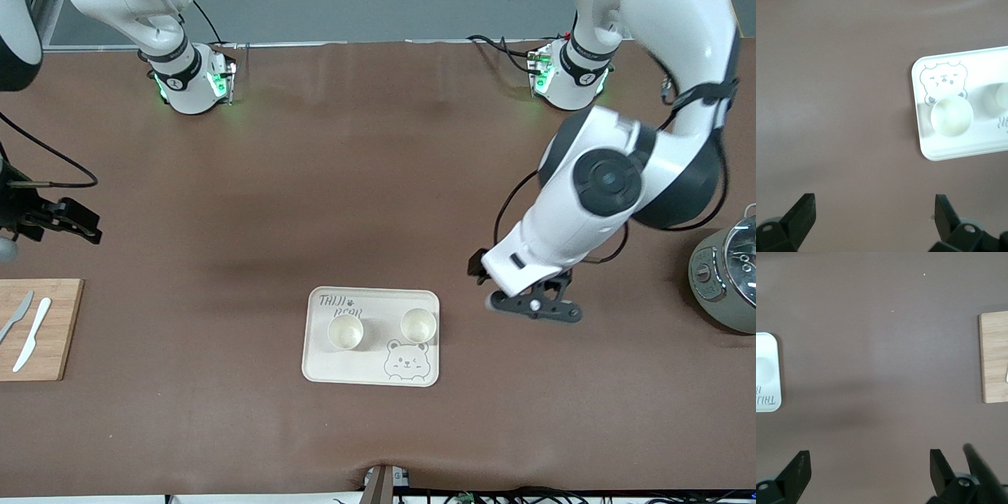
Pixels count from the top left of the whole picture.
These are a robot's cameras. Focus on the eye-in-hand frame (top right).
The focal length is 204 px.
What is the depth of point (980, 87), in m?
0.436
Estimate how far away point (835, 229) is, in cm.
47.0
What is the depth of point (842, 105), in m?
0.436
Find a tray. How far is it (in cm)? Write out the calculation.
Position in the image: (970, 148)
Edge pixels: (980, 49), (994, 152)
Span in the image = sqrt((994 - 980)**2 + (152 - 49)**2) = 104 px
Physical span ~ 22.4 cm
Depth = focal length * physical span / span in the image = 204 * 22.4 / 104 = 43.9 cm
